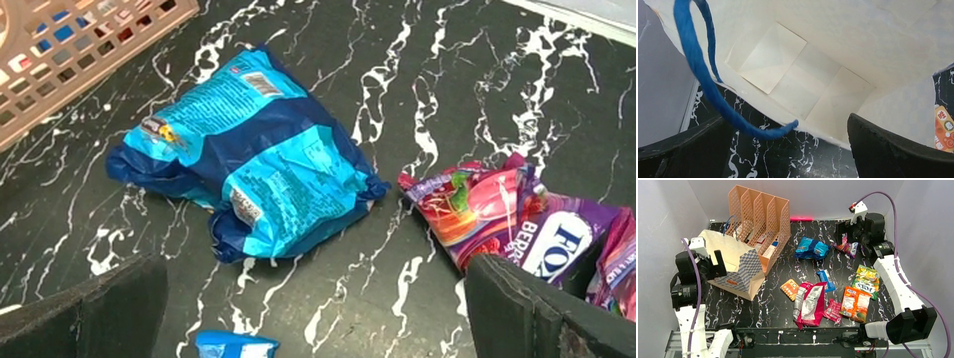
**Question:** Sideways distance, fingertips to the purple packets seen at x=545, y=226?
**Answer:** 16.3 cm right

